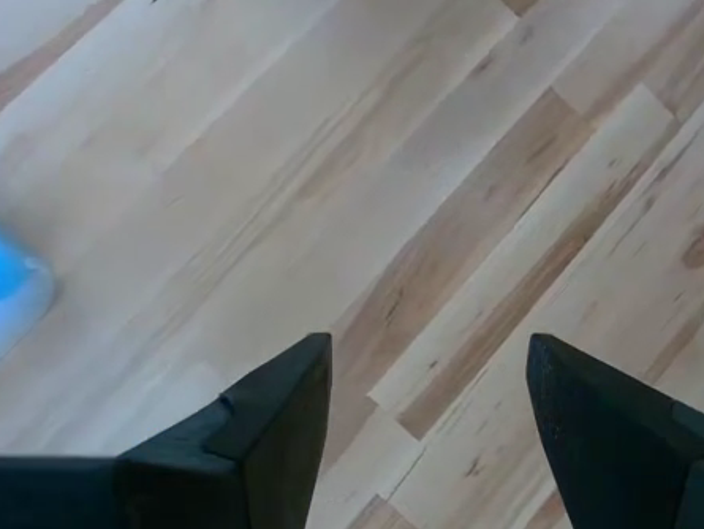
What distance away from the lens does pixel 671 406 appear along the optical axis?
7.0cm

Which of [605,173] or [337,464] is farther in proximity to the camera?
[605,173]

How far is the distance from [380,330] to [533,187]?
0.14 m

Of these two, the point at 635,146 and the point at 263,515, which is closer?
the point at 263,515

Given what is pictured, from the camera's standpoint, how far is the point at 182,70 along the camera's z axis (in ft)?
1.04

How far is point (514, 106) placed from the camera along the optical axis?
0.33 m

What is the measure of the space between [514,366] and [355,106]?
0.19 meters

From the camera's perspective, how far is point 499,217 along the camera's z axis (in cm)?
32.5

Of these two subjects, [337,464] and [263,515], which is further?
[337,464]

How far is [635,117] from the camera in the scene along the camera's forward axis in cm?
33.6

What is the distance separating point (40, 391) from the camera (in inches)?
11.85

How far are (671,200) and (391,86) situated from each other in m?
0.21

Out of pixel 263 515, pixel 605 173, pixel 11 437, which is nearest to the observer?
pixel 263 515

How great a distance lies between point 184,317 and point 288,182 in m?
0.10

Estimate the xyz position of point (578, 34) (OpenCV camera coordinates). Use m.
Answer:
(0.154, -0.156, 0.336)

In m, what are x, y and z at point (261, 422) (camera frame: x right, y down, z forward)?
(-0.012, 0.021, 0.068)

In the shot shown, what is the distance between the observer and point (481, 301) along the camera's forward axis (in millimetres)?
321

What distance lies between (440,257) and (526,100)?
120 mm

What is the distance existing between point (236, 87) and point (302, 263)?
0.375ft

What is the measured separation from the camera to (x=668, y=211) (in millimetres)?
333

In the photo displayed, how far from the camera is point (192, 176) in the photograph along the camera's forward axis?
31.4 centimetres

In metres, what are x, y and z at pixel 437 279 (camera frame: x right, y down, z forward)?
(0.054, 0.010, 0.320)

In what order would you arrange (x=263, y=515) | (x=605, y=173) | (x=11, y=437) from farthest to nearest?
(x=605, y=173) > (x=11, y=437) > (x=263, y=515)
